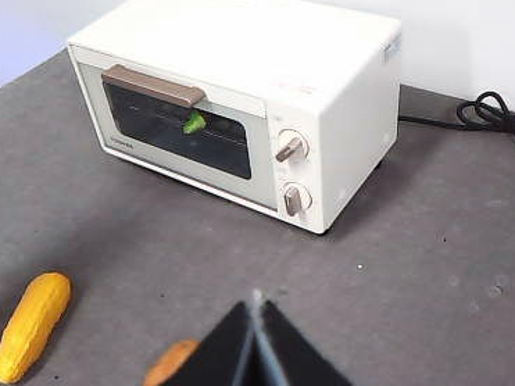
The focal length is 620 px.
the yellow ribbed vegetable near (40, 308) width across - 1.7 inches.
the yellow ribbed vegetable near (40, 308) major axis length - 5.0 inches.
